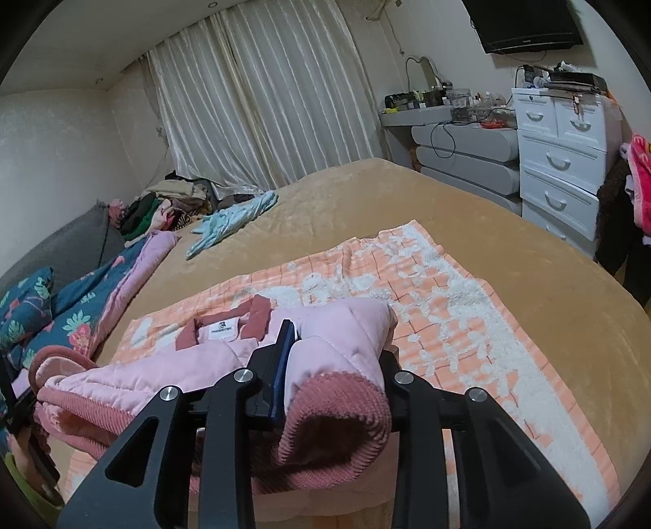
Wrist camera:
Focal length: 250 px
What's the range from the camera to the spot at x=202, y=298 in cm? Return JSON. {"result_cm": 66.3}
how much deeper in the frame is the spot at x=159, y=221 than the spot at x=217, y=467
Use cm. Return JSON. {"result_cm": 163.8}
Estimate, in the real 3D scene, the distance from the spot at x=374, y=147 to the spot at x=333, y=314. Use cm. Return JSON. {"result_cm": 280.0}
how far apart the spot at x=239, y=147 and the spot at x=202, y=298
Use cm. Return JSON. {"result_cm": 217.8}
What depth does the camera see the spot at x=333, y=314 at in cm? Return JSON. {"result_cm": 10.1}
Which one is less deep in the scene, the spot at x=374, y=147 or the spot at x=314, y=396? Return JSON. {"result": "spot at x=314, y=396"}
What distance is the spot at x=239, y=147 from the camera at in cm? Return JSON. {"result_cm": 229.6}
